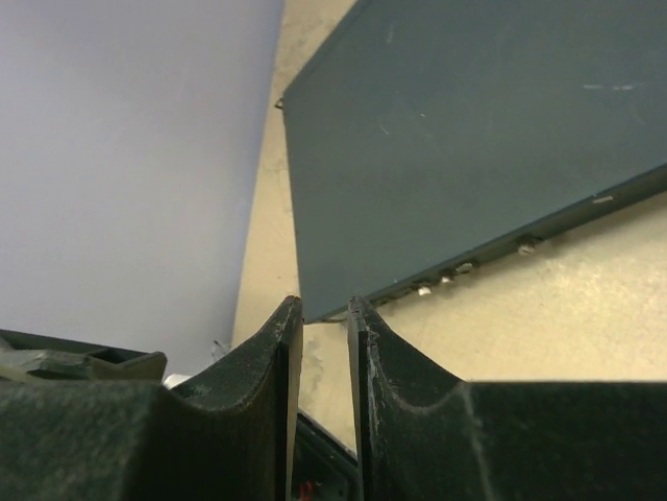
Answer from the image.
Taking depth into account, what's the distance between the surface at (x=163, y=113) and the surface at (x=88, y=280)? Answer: 25.9 centimeters
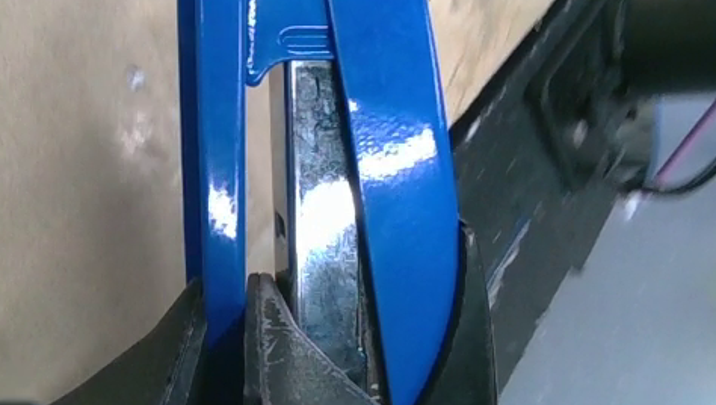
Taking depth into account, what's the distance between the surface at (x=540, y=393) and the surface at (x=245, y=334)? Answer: 27.9 centimeters
